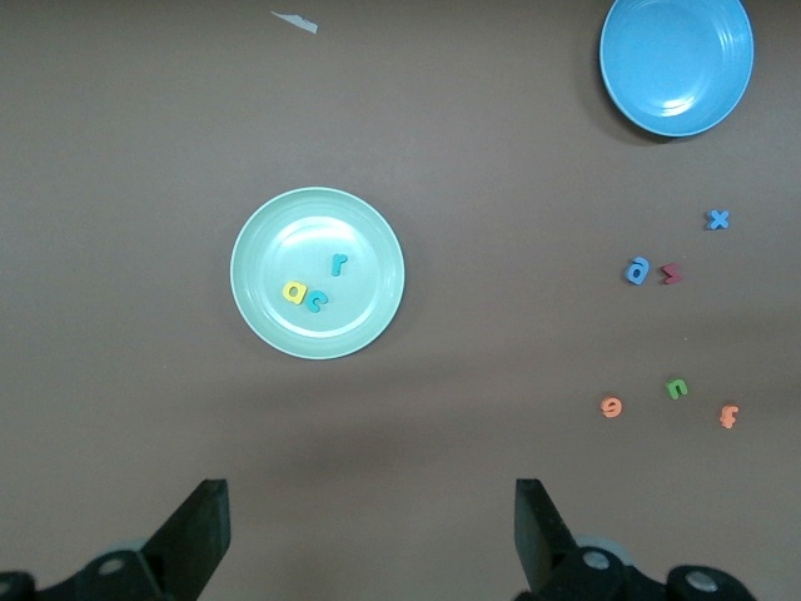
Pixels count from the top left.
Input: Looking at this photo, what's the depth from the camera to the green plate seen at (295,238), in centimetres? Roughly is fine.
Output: Around 57 cm.
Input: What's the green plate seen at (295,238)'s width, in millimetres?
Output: Around 197 mm.
